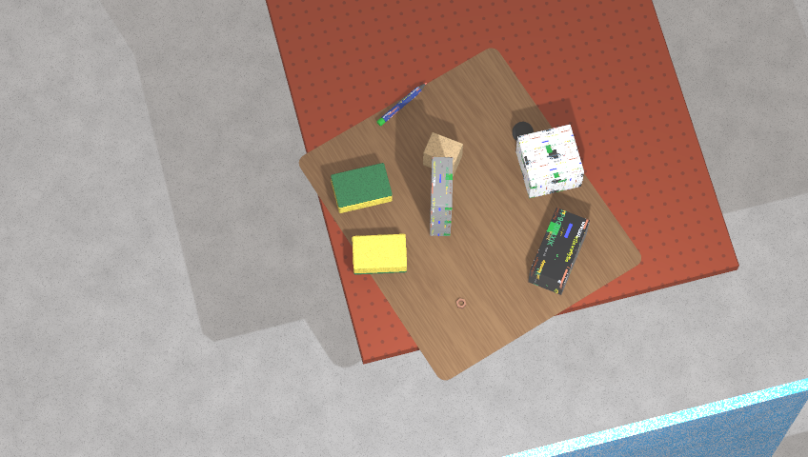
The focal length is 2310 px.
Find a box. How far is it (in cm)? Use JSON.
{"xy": [550, 161], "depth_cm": 419.2}
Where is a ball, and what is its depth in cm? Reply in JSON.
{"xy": [521, 129], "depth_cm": 425.1}
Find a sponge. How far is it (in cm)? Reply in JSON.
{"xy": [379, 254], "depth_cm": 417.3}
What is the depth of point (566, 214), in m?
4.162
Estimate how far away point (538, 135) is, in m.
4.209
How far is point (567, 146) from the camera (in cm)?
420.2
